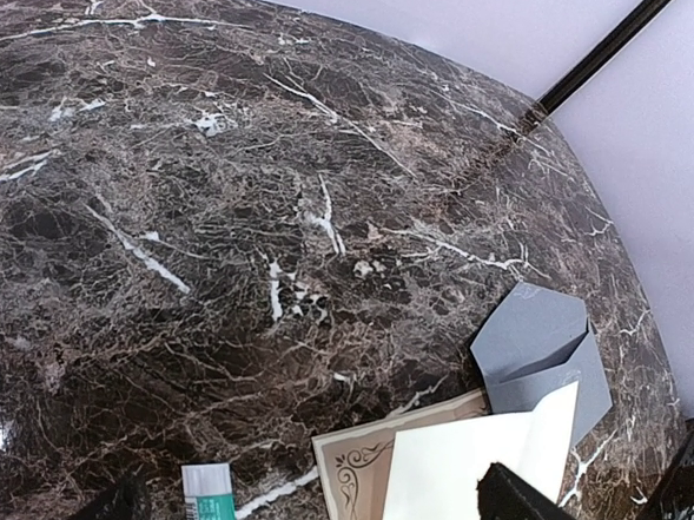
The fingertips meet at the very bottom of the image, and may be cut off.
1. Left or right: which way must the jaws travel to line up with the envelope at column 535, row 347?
Right
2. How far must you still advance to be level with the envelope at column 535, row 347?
21.3 cm
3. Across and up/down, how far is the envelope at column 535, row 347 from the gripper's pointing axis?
Right 20.5 cm / down 10.1 cm
